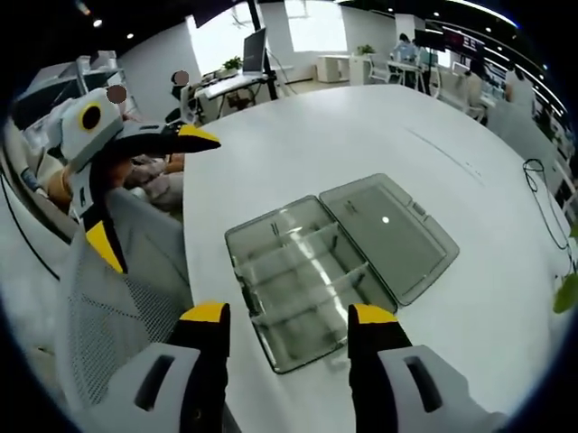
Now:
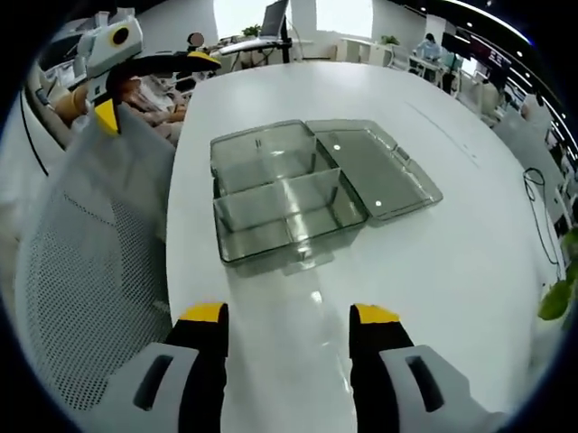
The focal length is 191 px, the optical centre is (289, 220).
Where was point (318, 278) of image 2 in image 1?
hidden
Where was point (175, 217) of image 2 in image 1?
hidden
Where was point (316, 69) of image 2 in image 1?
[306, 103]
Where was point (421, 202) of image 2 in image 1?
[441, 260]
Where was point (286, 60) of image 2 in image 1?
[274, 96]
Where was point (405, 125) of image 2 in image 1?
[410, 160]
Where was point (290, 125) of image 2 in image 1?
[304, 202]
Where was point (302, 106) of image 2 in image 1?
[306, 159]
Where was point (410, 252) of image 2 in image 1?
[432, 310]
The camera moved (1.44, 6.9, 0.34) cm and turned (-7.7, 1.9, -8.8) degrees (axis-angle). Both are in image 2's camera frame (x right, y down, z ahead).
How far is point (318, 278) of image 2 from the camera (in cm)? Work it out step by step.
In image 1: hidden, so can't triangulate
Depth by eye ≈ 15.9 cm
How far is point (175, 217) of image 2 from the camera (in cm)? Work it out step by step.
In image 1: hidden, so can't triangulate
Depth by eye ≈ 19.8 cm
